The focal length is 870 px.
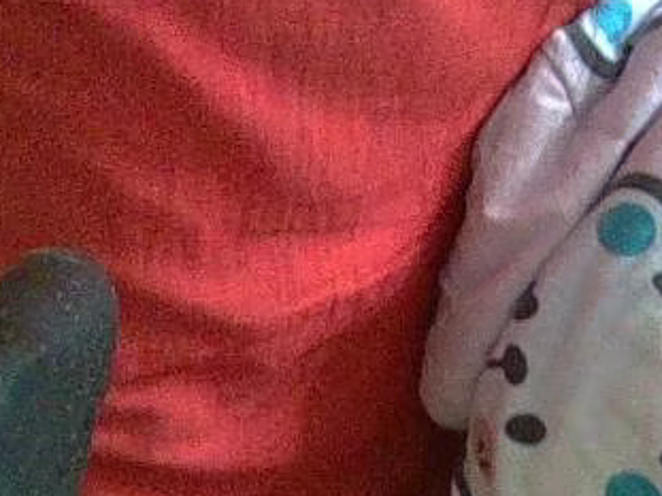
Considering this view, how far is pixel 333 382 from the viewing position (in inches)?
17.54

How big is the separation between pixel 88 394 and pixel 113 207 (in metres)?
0.20

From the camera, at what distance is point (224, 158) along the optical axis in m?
0.29

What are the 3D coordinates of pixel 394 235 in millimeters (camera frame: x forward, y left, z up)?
(422, -31, 6)

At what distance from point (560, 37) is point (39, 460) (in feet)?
1.30

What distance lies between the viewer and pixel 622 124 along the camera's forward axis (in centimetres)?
42.7

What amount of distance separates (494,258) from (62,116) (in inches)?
10.45

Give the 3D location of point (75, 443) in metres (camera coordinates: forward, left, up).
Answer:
(0.088, 0.026, -0.020)

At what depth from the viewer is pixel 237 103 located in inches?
10.89

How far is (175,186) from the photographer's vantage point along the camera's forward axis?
0.29 m

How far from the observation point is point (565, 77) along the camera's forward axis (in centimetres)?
43.1

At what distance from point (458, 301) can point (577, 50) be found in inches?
5.79

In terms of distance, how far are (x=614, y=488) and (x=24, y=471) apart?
15.44 inches

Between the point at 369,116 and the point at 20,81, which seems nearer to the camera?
the point at 20,81

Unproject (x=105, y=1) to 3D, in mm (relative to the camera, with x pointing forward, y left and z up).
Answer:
(230, 61, 66)

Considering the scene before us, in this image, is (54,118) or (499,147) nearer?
(54,118)

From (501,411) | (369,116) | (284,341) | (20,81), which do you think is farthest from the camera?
(501,411)

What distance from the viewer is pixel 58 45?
23.6 cm

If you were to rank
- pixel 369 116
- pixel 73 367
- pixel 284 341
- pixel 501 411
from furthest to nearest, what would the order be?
pixel 501 411 > pixel 284 341 > pixel 369 116 > pixel 73 367

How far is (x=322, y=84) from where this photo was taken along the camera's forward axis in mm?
297

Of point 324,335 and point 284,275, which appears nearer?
point 284,275

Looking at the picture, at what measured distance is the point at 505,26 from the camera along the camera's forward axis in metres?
0.37
